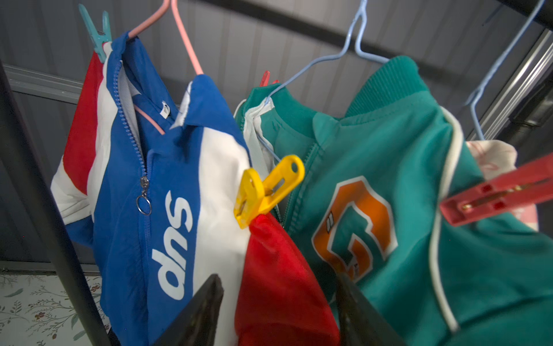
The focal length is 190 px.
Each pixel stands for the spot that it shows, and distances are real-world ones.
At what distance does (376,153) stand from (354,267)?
0.282 feet

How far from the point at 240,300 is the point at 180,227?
0.086m

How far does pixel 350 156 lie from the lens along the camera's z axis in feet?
0.486

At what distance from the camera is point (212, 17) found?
0.323 meters

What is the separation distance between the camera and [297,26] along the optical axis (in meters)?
0.344

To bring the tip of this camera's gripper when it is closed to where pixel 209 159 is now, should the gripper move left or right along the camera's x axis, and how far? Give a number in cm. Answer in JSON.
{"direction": "left", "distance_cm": 4.5}

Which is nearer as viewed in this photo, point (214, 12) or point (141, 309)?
point (141, 309)

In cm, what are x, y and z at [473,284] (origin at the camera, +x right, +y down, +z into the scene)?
(9.3, 4.9, 9.1)

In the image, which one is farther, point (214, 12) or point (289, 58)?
point (289, 58)

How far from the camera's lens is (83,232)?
0.284 m

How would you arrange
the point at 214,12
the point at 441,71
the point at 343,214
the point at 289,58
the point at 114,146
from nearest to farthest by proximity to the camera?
the point at 343,214
the point at 114,146
the point at 214,12
the point at 289,58
the point at 441,71

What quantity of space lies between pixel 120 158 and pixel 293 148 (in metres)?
0.194

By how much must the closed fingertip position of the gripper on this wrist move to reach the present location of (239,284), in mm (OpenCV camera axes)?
(-22, 12, 21)

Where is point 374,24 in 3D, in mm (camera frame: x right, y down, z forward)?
(182, -259, 360)

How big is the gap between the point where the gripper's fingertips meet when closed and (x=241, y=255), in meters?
0.029

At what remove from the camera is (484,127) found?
0.487 m

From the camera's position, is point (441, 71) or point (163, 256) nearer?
point (163, 256)

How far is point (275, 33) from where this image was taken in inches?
13.59

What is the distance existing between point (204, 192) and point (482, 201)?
0.495ft

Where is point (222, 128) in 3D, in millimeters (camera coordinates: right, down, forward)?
(-35, -26, 124)

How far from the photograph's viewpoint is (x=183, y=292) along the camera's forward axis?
0.545ft

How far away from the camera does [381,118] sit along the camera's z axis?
128mm

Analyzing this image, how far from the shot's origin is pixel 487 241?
0.090 meters

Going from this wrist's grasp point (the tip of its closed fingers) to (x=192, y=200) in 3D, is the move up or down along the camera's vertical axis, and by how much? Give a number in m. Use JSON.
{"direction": "up", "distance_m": 0.031}

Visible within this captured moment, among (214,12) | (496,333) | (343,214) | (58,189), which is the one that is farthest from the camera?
(214,12)

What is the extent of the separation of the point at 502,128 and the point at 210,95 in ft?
2.238

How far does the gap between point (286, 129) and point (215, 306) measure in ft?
0.614
